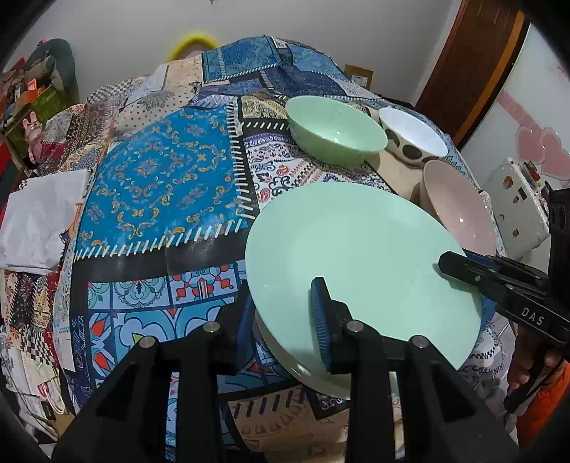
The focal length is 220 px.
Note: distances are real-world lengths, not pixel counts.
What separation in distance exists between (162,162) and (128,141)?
91 mm

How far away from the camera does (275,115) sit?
29.9 centimetres

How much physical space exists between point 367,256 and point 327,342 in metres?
0.09

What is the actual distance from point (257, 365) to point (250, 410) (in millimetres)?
39

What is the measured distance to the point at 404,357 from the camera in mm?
64

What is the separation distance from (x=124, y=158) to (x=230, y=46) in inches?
25.09

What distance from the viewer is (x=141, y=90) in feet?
1.51

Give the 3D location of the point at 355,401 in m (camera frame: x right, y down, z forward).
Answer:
(0.019, 0.048, 0.045)

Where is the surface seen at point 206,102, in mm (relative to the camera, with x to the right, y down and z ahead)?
(-138, -224, 317)

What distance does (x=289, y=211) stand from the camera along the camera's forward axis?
157 millimetres

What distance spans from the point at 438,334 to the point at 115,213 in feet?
1.06

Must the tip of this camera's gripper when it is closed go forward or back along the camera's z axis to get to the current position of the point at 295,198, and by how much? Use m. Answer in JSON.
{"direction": "forward", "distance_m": 0.034}

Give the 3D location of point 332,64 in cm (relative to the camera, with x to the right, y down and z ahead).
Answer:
(17.4, -61.9, 63.0)

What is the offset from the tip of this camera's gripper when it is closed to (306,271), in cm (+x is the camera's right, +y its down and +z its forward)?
(1.3, -0.9, 0.4)

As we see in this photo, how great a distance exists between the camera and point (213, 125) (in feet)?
0.96

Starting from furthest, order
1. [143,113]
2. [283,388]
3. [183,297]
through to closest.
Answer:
[143,113]
[183,297]
[283,388]

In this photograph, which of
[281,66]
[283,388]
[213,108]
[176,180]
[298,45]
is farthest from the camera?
[298,45]

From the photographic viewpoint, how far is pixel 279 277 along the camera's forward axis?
0.407ft

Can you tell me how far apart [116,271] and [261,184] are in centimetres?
17.9

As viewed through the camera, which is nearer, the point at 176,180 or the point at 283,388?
the point at 283,388

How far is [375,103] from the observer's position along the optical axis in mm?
470

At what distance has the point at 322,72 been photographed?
0.56 meters

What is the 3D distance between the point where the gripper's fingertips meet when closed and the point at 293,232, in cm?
3.9

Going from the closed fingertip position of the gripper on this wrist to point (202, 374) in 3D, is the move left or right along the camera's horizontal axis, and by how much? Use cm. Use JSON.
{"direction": "left", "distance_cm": 2.5}

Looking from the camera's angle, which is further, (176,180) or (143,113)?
(143,113)

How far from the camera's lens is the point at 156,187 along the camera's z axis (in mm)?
227

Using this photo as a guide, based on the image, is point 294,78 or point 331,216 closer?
point 331,216
